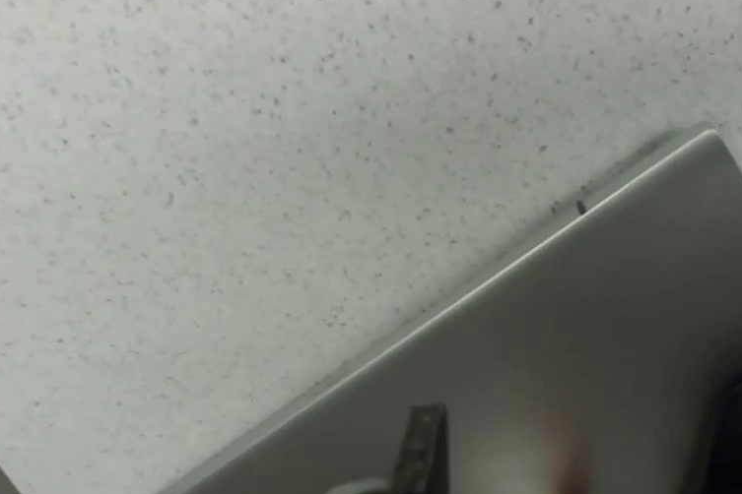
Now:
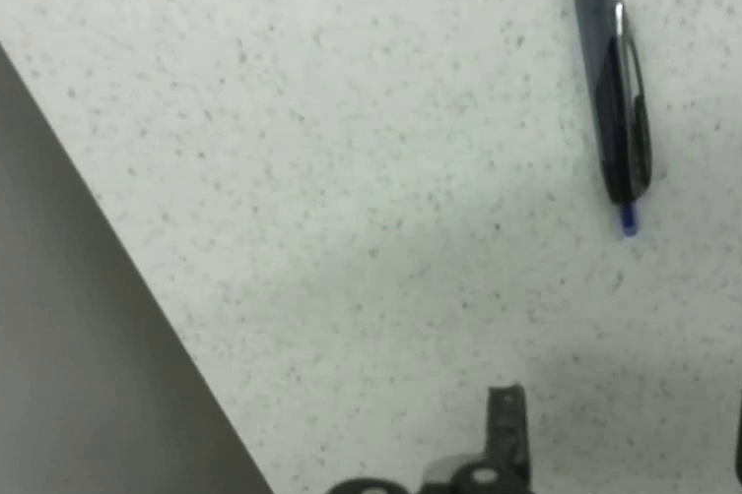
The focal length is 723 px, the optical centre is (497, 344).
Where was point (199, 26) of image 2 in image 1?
out of view
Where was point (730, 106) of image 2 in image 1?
[239, 80]
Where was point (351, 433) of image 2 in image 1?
out of view
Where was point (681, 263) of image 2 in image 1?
[218, 192]
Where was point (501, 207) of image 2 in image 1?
[65, 126]
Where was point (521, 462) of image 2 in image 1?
on the gripper
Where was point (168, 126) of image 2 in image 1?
out of view
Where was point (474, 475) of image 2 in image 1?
on the gripper
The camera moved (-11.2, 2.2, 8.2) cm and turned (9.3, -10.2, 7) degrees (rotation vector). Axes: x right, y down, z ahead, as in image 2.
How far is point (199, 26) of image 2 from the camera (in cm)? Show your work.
Match in image 1: out of view, so can't triangulate
Depth by eye ≈ 19.3 cm
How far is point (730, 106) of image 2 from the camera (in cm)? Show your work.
Match in image 1: (239, 80)
Lens distortion: small
Corrected for the turn = (239, 80) rotated by (-9.3, 10.2, -7) degrees = (364, 238)
Parallax in x = 364 - 730 = -366 px
Pixels from centre = 364 - 497 = -133 px
Depth = (focal length · move right - pixels from centre · move ahead) / parallax = (723 · (-11.2) - (-133) · 8.2) / (-366) = (-8097.6 - (-1090.6)) / (-366) = -7007 / (-366) = 19.1 cm
